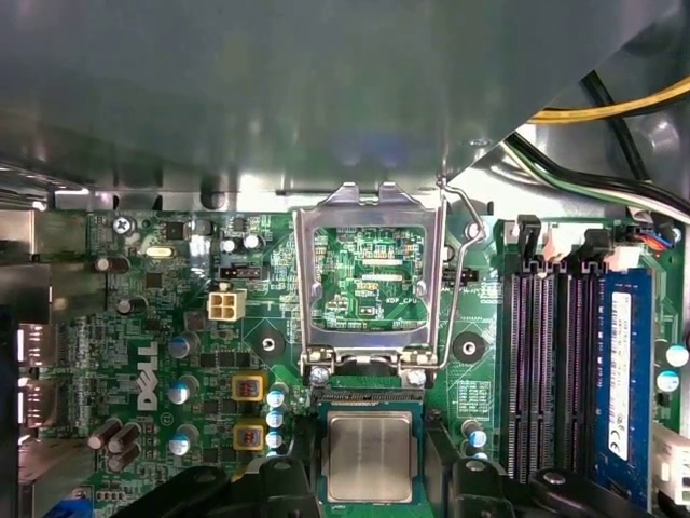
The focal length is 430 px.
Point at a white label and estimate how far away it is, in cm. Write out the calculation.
Pixel: (619, 401)
Opposite edges: (618, 455), (621, 292)
Size in pixels = √((621 - 618)² + (455 - 292)²) = 163 px
Actual size ≈ 5.3 cm
Distance = focal length × actual size / size in pixels = 430 × 5.3 / 163 = 14.0 cm
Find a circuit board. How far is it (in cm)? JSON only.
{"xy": [370, 269], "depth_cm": 16.0}
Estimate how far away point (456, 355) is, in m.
0.160
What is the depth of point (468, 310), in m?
0.160
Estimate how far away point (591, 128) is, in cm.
16.7
